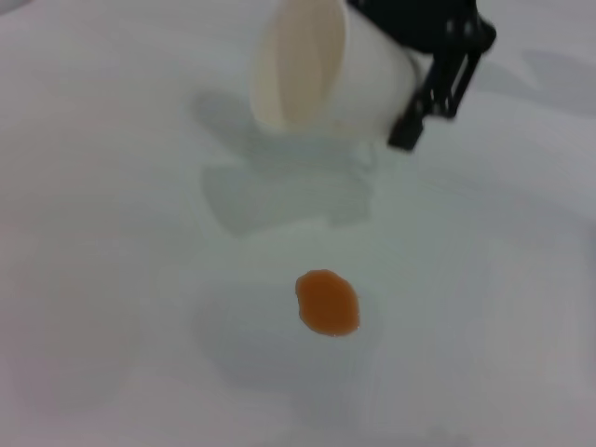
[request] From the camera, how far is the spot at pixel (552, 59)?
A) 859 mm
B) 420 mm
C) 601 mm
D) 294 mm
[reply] C)
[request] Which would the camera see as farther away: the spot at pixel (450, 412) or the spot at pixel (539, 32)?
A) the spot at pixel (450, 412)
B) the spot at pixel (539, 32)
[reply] B)
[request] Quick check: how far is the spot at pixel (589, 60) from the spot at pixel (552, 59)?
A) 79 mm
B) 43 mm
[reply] B)
